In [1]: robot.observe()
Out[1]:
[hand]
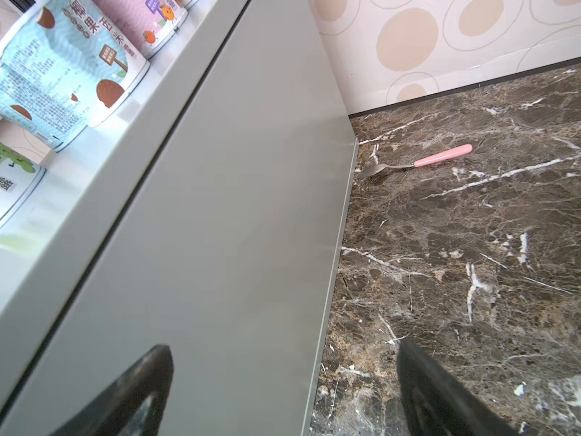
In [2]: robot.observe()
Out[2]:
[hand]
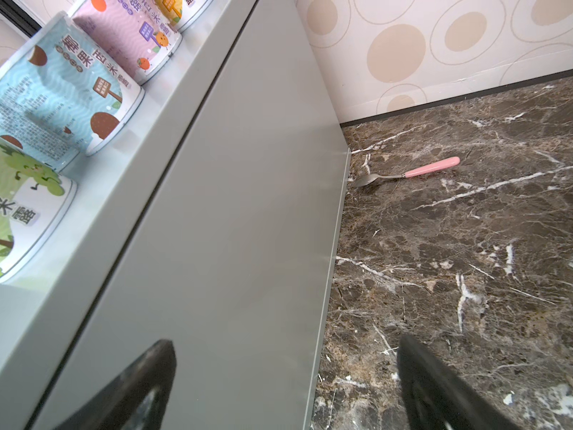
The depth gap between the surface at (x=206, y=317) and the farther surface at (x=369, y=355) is 15.4cm.
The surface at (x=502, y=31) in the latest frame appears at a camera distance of 40.1cm.
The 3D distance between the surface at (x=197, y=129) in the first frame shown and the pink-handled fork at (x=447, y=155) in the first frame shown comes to 40.3cm.
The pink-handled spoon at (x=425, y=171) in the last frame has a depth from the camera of 42.2cm.
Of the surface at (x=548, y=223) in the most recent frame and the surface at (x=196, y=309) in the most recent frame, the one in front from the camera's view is the surface at (x=196, y=309) in the most recent frame.
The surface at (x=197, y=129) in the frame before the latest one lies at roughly 17.9cm from the camera.
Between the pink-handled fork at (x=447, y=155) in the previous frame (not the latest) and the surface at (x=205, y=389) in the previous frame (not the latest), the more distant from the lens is the pink-handled fork at (x=447, y=155) in the previous frame (not the latest).
